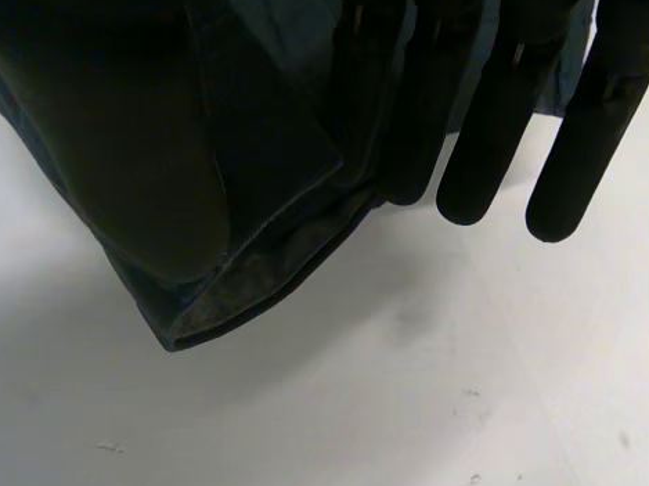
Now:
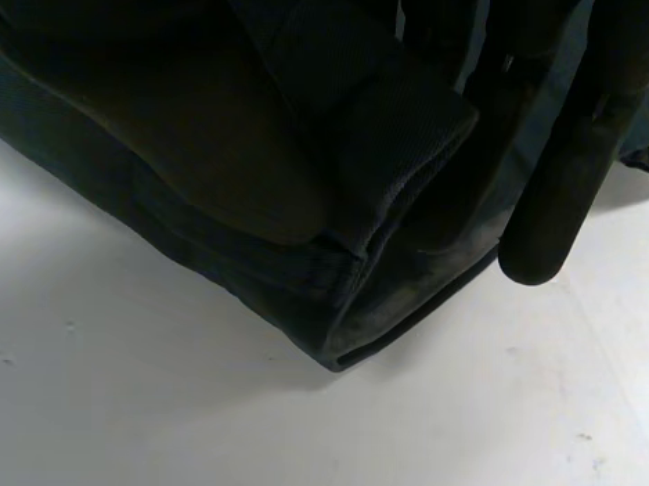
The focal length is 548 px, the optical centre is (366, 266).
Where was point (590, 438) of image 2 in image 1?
[477, 394]
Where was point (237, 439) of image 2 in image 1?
[126, 399]
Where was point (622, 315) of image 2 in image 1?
[521, 281]
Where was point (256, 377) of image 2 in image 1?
[146, 345]
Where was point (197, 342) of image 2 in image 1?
[89, 316]
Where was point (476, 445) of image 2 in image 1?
[361, 401]
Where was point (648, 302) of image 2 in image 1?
[550, 269]
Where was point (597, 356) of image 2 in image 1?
[491, 320]
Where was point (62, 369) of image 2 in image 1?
out of view
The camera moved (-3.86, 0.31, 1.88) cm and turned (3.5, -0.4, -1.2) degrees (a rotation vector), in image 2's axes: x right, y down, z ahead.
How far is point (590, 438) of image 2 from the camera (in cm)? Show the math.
Match in image 1: (477, 394)
Lens distortion: small
Without the rotation = (477, 394) rotated by (-3.5, 0.4, 1.2) degrees = (480, 432)
Parallax in x = 480 - 590 = -110 px
Pixels from centre = 480 - 366 = 114 px
Depth = (focal length * move right - pixels from centre * move ahead) / parallax = (548 * (-3.86) - 114 * 1.88) / (-110) = (-2115.28 - 214.32) / (-110) = -2329.6 / (-110) = 21.2 cm
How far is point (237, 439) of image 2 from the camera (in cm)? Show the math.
Match in image 1: (126, 399)
Lens distortion: small
Without the rotation = (126, 399) rotated by (-3.5, 0.4, 1.2) degrees = (123, 429)
Parallax in x = 123 - 237 = -114 px
Pixels from centre = 123 - 366 = -243 px
Depth = (focal length * move right - pixels from centre * move ahead) / parallax = (548 * (-3.86) - (-243) * 1.88) / (-114) = (-2115.28 - (-456.84)) / (-114) = -1658.44 / (-114) = 14.5 cm
